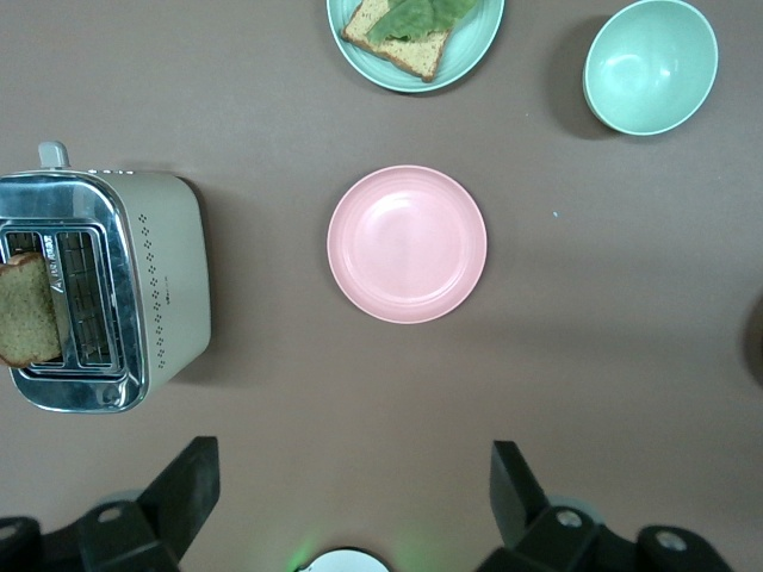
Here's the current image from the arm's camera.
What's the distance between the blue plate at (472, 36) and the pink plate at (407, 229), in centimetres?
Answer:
23.6 cm
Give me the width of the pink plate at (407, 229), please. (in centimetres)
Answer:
20.0 cm
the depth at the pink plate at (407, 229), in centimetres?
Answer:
59.5 cm
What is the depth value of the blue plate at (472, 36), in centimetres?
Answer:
53.0 cm
